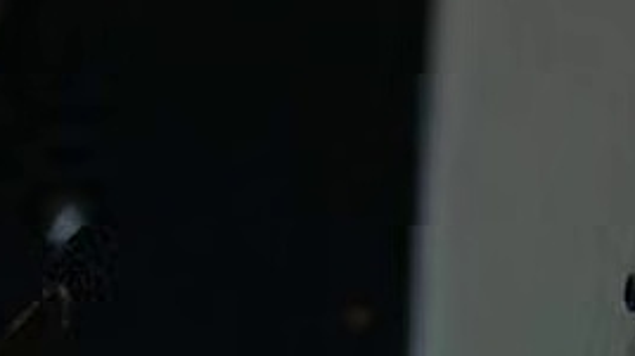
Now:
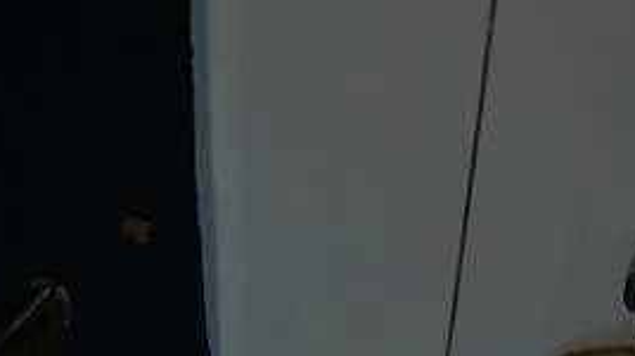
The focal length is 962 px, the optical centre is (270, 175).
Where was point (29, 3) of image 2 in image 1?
[288, 116]
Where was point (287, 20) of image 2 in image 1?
[508, 125]
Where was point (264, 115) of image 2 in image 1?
[478, 210]
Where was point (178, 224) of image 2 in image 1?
[392, 310]
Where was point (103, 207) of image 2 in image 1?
[328, 297]
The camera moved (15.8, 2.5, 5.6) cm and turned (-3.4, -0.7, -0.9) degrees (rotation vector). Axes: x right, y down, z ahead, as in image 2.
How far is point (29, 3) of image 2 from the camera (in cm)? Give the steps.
Same point in image 1: (288, 116)
Lens distortion: small
Corrected for the turn = (288, 116) rotated by (3.4, 0.7, 0.9) degrees = (301, 59)
Parallax in x = 301 - 29 = 272 px
Pixels from centre = 301 - 270 = 31 px
Depth = (focal length * move right - pixels from centre * move ahead) / parallax = (962 * 15.8 - 31 * 5.6) / 272 = (15199.6 - 173.6) / 272 = 15026 / 272 = 55.2 cm
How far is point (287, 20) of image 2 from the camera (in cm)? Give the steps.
Same point in image 1: (508, 125)
Lens distortion: small
Corrected for the turn = (508, 125) rotated by (3.4, 0.7, 0.9) degrees = (523, 71)
Parallax in x = 523 - 287 = 236 px
Pixels from centre = 523 - 270 = 253 px
Depth = (focal length * move right - pixels from centre * move ahead) / parallax = (962 * 15.8 - 253 * 5.6) / 236 = (15199.6 - 1416.8) / 236 = 13782.8 / 236 = 58.4 cm
